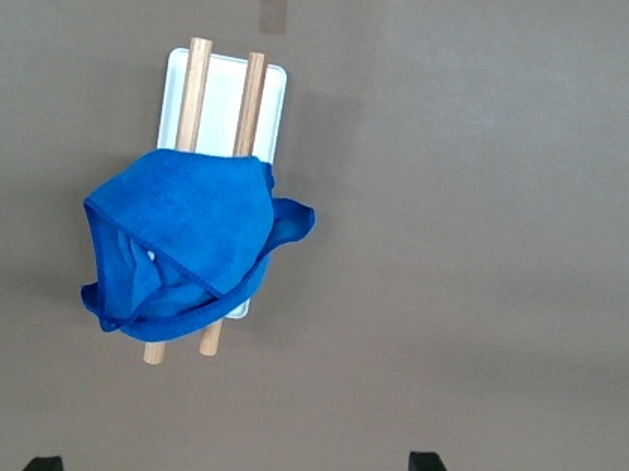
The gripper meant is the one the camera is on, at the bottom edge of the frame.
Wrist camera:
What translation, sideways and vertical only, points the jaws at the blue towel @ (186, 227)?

left: 2.1 inches / up: 2.1 inches

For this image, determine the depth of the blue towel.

roughly 16.1 inches

